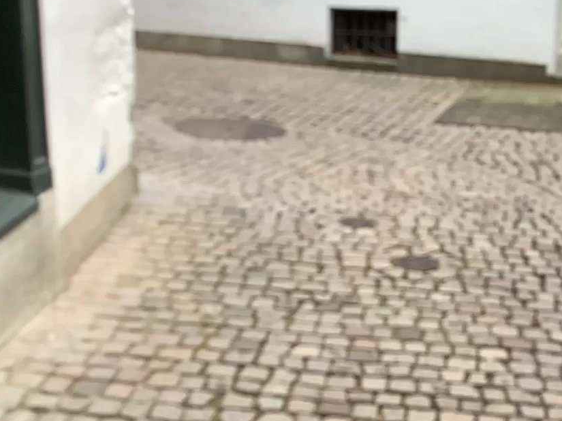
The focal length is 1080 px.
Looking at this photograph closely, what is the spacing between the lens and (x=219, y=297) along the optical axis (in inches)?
160

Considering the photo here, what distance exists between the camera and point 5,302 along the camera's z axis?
3.58 meters

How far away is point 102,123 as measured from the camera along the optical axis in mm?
4845

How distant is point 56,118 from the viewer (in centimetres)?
418

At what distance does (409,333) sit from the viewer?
12.4 feet

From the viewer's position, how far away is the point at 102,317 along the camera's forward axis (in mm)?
3820

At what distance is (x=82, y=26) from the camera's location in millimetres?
4455

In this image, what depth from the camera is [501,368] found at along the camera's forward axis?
351cm

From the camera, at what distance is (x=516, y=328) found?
3.85m
